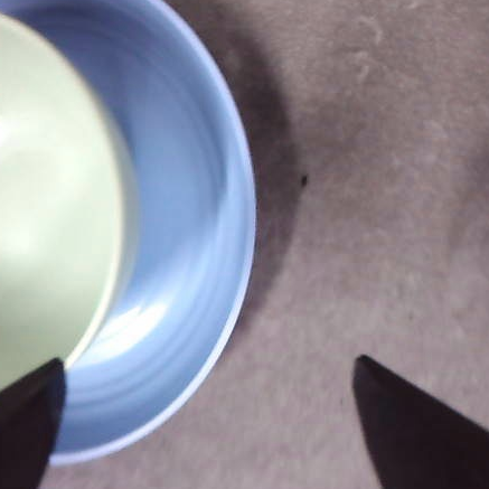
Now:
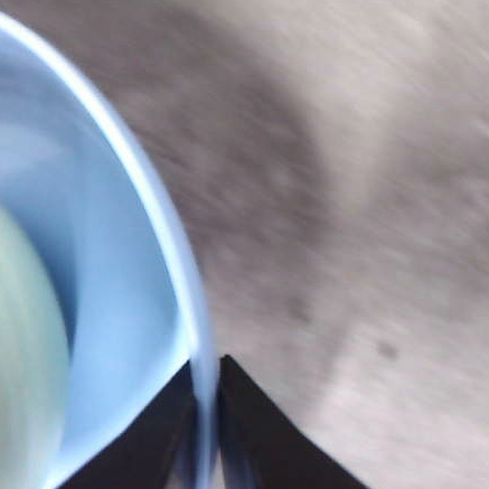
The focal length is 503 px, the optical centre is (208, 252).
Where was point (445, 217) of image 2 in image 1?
[336, 80]
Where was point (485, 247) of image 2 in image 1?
[361, 99]
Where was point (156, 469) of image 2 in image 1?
on the gripper
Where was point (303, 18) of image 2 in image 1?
out of view
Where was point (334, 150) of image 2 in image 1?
[264, 39]
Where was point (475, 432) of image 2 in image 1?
[359, 229]
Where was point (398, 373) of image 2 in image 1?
[309, 194]
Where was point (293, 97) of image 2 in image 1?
[236, 3]
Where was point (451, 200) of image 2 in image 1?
[339, 69]
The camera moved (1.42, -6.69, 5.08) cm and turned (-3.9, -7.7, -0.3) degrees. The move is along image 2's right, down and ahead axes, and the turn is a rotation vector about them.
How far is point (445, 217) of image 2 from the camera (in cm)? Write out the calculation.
Same point in image 1: (336, 80)
Lens distortion: small
Corrected for the turn = (336, 80) rotated by (3.9, 7.7, 0.3) degrees = (417, 33)
Shift in y = 33 - 217 = -184 px
Pixels from centre = 33 - 252 = -219 px
Depth = (focal length · move down - pixels from centre · move ahead) / shift = (503 · (-6.69) - (-219) · 5.08) / (-184) = (-3365.07 - (-1112.52)) / (-184) = -2252.55 / (-184) = 12.2 cm
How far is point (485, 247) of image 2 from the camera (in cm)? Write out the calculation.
Same point in image 1: (361, 99)
Lens distortion: small
Corrected for the turn = (361, 99) rotated by (3.9, 7.7, 0.3) degrees = (444, 52)
Shift in y = 52 - 247 = -195 px
Pixels from centre = 52 - 252 = -200 px
Depth = (focal length · move down - pixels from centre · move ahead) / shift = (503 · (-6.69) - (-200) · 5.08) / (-195) = (-3365.07 - (-1016)) / (-195) = -2349.07 / (-195) = 12.0 cm
